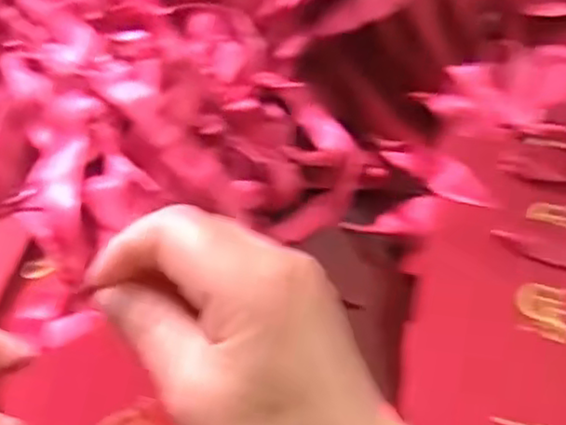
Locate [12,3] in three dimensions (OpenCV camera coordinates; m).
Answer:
(-0.194, -0.148, 0.475)

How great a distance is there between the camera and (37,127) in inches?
15.08

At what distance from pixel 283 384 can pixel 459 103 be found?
0.984 ft

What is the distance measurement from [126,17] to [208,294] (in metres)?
0.315

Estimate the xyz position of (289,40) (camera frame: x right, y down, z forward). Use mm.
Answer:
(3, -123, 501)

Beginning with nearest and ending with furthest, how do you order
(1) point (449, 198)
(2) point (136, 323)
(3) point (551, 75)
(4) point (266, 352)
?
(4) point (266, 352) < (2) point (136, 323) < (1) point (449, 198) < (3) point (551, 75)

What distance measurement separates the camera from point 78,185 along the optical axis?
14.40 inches

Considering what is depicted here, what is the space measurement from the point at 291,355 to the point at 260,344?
0.034 feet

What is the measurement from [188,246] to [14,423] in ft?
0.363

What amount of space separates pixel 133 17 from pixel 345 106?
0.540ft

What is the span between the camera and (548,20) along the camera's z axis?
534 millimetres

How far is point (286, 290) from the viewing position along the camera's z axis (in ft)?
0.676

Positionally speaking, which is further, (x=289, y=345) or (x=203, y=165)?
(x=203, y=165)

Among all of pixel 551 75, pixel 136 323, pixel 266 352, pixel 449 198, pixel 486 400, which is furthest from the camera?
pixel 551 75

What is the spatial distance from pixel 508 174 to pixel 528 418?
14.8 centimetres

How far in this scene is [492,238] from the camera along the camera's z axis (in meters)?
0.399

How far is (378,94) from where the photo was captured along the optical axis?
50.5 cm

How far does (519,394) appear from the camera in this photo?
36.9cm

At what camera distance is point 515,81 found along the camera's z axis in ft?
1.545

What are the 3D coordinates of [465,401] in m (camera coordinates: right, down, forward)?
(0.097, 0.102, 0.363)

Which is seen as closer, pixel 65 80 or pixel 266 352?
pixel 266 352

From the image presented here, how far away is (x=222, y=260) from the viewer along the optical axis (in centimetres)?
21.0
